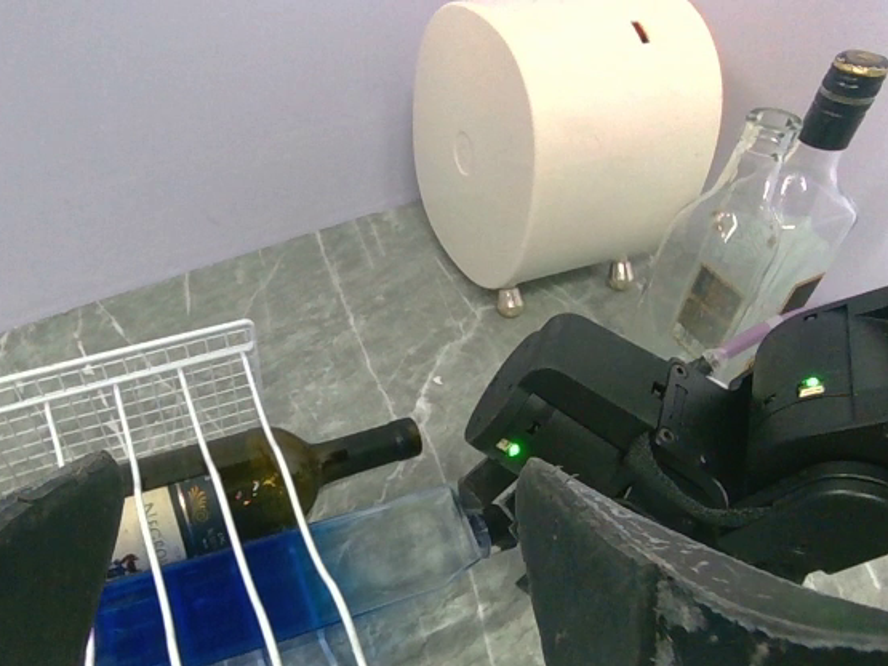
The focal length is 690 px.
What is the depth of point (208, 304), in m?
0.670
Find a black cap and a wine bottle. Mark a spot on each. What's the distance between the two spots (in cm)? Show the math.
Black cap: at (858, 71), depth ~ 38.5 cm
Wine bottle: at (184, 519), depth ~ 42.0 cm
Difference across the image ~ 46.5 cm
Depth difference = 42.0 - 38.5 = 3.5 cm
Straight-line distance = sqrt(difference across the image**2 + depth difference**2) = sqrt(46.5**2 + 3.5**2) = 46.6 cm
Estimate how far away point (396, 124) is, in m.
0.727
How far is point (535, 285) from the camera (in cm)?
68.9
